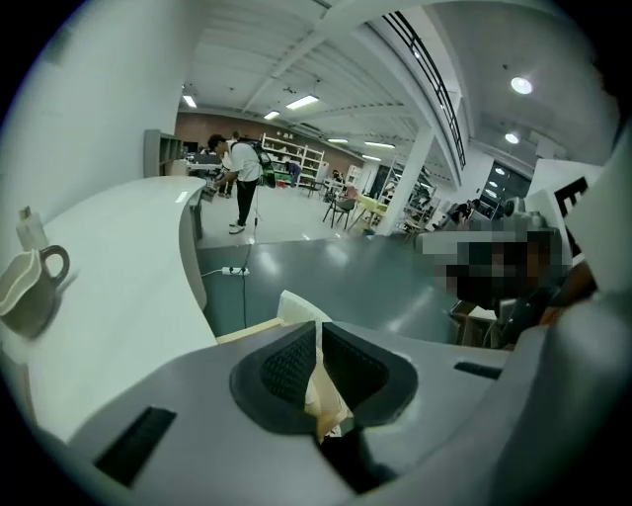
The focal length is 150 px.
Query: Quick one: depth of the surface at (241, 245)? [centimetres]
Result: 141 centimetres from the camera.
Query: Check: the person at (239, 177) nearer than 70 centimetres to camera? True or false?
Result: False
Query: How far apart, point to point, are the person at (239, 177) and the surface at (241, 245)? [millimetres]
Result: Just about 1015 millimetres.
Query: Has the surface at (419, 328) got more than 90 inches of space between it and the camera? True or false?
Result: False
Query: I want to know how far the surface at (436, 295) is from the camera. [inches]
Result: Approximately 65 inches.
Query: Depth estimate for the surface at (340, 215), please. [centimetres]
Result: Looks like 395 centimetres.
